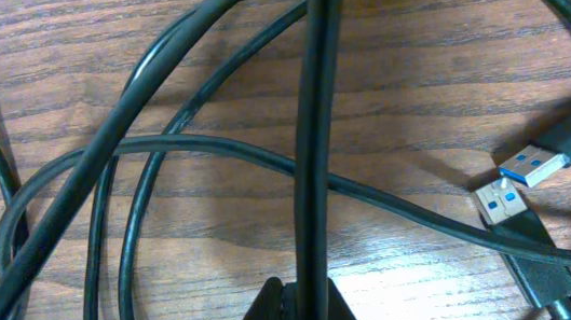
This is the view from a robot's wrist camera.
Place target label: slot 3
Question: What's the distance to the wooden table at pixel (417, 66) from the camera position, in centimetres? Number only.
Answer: 11.3

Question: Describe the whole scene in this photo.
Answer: Several dark cables loop and cross over a brown surface with a wood grain. At the right are two metal plugs with blue inside, which look like USB connectors. A black gripper tip shows at the bottom edge.

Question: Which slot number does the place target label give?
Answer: Slot 3

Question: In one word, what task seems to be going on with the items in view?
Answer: Untangling, perhaps

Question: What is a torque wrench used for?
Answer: It tightens a bolt or nut to a set amount of torque.

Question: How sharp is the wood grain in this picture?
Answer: Fairly sharp and clear

